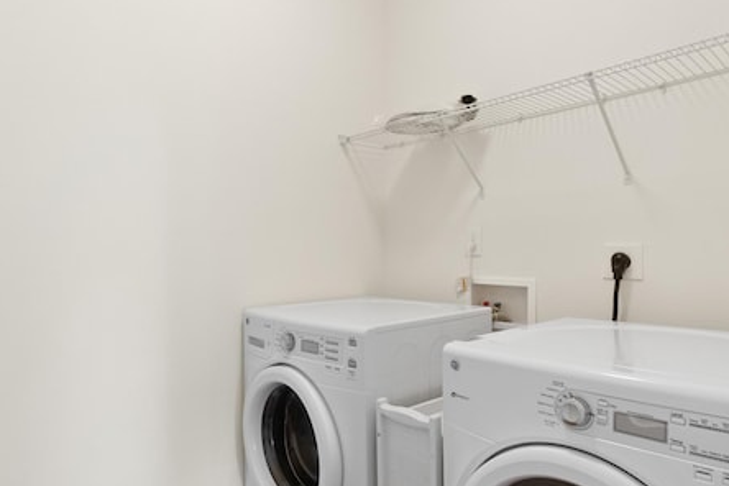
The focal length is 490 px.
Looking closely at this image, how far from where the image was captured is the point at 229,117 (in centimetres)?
177

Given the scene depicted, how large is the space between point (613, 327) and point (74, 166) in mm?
1595

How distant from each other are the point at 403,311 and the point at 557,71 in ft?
3.22

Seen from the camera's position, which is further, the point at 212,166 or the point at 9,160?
the point at 212,166

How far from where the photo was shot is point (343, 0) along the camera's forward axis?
222 cm

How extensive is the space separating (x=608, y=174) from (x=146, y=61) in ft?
5.02

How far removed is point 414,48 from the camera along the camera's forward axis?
225cm

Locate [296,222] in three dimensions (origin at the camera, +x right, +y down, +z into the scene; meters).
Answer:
(-0.28, -0.08, 1.97)

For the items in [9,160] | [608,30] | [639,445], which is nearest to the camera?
[639,445]

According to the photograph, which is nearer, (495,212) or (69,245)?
(69,245)

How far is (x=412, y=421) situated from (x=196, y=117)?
1.23 metres

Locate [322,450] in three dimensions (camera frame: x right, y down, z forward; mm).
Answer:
(-122, 588, 1346)

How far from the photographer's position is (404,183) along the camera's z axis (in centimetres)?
226

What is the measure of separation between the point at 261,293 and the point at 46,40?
1.05m

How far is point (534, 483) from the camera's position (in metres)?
0.92

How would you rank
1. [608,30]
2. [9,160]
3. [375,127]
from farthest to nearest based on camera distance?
[375,127]
[608,30]
[9,160]

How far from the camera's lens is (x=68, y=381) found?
1340 millimetres

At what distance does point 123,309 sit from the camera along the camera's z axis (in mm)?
1462

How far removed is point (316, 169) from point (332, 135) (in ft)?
0.62

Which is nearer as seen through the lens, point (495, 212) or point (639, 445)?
point (639, 445)

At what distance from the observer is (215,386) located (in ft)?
5.52

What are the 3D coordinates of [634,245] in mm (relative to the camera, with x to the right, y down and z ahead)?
(818, 11, 1562)

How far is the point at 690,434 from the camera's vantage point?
747 mm
